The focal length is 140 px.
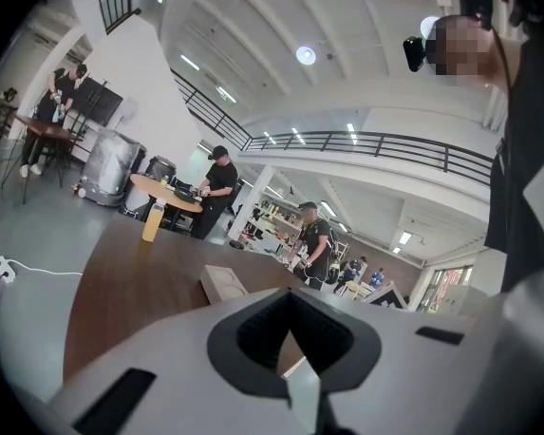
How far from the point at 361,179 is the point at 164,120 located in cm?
427.1

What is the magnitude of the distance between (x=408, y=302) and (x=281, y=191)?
6481mm

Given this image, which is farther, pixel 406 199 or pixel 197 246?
pixel 406 199

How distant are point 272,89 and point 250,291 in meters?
7.117

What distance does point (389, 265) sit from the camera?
469.1 centimetres

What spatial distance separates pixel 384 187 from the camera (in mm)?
1789

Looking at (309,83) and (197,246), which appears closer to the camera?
(197,246)

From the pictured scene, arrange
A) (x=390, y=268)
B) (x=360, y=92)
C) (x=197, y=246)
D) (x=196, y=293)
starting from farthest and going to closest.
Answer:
(x=390, y=268)
(x=360, y=92)
(x=197, y=246)
(x=196, y=293)

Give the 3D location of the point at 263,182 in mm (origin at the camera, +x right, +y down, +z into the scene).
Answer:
(-235, -930, 3804)

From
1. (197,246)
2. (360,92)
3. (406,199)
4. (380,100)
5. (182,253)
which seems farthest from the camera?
(360,92)

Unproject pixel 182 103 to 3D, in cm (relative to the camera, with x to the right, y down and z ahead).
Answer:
(-219.6, -270.8, 264.5)

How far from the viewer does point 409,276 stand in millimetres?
4060

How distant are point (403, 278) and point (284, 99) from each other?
891.2 centimetres

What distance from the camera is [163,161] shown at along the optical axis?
2.390m

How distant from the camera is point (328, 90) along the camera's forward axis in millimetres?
3552

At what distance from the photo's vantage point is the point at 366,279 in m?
5.085

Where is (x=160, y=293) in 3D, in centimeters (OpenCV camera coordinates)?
(-32.3, 21.5, 33.7)

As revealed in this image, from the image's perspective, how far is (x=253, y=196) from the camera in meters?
3.787

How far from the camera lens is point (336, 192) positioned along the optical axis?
12.364ft

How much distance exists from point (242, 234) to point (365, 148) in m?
3.488

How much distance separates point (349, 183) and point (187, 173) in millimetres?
5532

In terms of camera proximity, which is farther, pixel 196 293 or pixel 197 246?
pixel 197 246

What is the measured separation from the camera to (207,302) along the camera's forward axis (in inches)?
16.34
